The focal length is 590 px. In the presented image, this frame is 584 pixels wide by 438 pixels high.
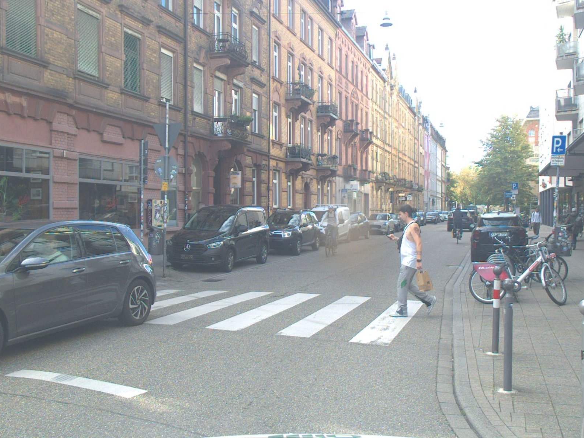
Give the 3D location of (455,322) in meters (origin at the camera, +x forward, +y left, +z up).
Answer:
(8.67, -2.39, -1.44)

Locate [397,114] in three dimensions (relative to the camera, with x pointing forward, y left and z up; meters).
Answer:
(76.58, -13.66, 12.93)

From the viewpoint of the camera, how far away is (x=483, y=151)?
241 feet

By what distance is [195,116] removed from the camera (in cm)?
2422

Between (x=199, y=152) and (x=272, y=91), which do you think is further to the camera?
(x=272, y=91)

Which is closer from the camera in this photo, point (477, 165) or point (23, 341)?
point (23, 341)

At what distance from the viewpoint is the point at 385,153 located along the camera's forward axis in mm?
67407

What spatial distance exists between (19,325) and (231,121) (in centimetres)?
2248

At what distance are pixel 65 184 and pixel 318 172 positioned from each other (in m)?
26.2

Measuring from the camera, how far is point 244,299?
1063cm

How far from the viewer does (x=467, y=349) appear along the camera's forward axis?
6.86 meters

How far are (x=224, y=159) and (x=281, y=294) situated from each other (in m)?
16.6

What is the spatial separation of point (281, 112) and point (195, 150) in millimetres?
11307

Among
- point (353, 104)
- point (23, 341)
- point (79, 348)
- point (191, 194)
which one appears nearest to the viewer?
point (23, 341)

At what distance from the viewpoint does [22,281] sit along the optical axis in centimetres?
618

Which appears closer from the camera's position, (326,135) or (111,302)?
(111,302)

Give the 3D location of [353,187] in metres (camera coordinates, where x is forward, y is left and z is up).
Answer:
(49.02, -5.10, 2.53)

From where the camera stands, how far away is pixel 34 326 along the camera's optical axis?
20.7 feet

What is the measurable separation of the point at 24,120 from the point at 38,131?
60 cm

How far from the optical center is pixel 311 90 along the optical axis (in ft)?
121

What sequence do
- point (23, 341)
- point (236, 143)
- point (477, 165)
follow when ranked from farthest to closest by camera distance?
point (477, 165), point (236, 143), point (23, 341)

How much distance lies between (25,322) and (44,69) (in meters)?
11.7

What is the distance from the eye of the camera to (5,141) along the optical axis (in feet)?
48.8
